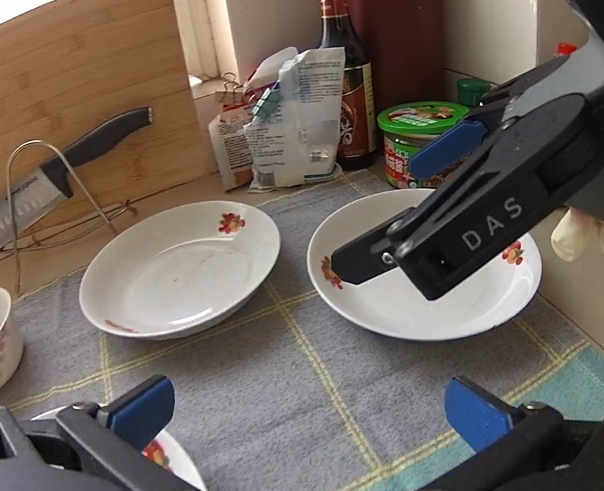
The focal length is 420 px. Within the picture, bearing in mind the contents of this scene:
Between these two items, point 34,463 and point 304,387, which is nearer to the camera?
point 34,463

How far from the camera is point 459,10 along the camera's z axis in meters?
0.430

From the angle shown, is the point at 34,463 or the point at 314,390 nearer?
the point at 34,463

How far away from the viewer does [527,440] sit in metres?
0.072

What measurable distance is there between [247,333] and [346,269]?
5.73 inches

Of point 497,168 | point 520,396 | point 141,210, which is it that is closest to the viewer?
point 497,168

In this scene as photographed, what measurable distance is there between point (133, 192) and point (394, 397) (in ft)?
1.058

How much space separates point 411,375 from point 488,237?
0.542ft

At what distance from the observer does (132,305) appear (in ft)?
1.106

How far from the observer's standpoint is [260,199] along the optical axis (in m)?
0.470

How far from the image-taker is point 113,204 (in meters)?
0.407

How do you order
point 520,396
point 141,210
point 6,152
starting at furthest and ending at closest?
point 141,210 → point 6,152 → point 520,396

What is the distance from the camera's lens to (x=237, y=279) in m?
0.350

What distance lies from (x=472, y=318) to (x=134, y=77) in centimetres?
38.9

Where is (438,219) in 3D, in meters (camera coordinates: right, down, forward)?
(0.042, -0.009, 0.125)

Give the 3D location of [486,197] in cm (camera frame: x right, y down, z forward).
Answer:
(5.3, -1.5, 11.1)

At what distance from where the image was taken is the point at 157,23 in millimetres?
380

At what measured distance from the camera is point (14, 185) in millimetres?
360

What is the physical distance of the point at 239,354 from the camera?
28.9 cm

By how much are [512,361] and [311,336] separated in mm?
144

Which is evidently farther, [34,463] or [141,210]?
[141,210]

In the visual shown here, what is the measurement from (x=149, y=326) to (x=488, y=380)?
255 millimetres

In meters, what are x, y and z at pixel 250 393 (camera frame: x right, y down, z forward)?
(-0.034, 0.096, 0.259)
